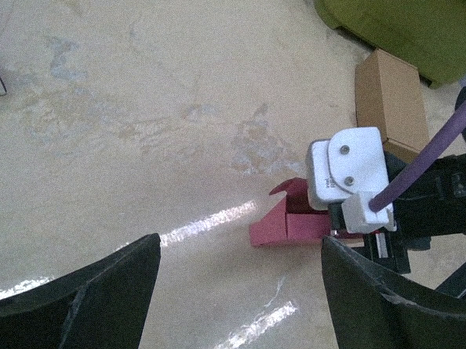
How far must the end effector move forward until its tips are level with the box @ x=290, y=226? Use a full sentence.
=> Ignoring sideways offset, the box @ x=290, y=226 is ahead of the fingertips along the tool axis by 78 millimeters.
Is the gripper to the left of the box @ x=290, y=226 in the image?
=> Yes.
